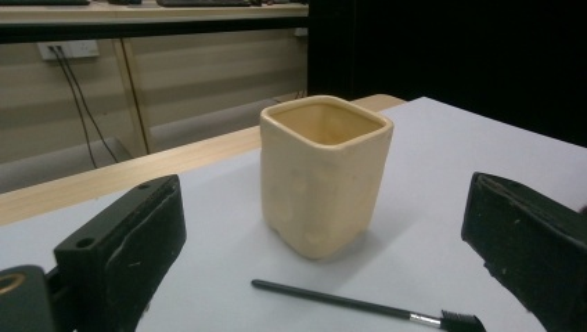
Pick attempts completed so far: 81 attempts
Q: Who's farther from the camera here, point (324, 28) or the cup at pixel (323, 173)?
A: Point (324, 28)
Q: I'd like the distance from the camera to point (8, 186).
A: 1009 millimetres
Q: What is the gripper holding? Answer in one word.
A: Nothing
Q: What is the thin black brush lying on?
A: The white table surface
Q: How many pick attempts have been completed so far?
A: 81 pick attempts have been completed so far.
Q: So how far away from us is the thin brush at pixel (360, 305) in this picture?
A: 213 millimetres
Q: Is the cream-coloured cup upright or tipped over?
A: The cup is standing upright.
